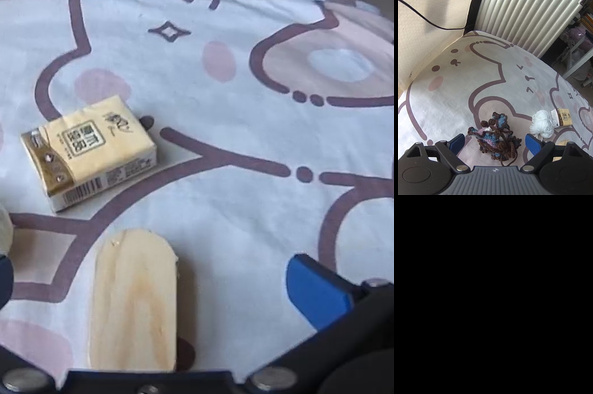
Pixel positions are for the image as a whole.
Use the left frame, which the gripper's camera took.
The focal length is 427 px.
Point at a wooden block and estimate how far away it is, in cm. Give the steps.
Location: (133, 306)
Edge pixels: (90, 298), (176, 301)
Size in pixels = √((176 - 90)² + (301 - 298)²) = 86 px
Actual size ≈ 4.5 cm
Depth = focal length × actual size / size in pixels = 427 × 4.5 / 86 = 22.3 cm
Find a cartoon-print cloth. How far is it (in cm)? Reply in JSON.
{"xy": [259, 214], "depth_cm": 26.3}
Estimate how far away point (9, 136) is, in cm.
30.9
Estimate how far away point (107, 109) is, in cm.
28.7
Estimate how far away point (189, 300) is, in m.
0.231
